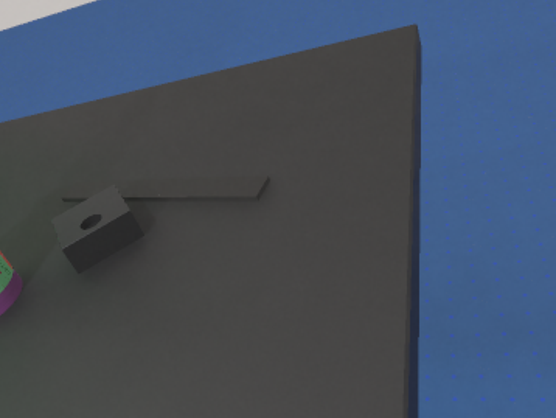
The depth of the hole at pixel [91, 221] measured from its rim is 0.7 centimetres.
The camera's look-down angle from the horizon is 35 deg.
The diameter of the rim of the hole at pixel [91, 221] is 1.9 centimetres.
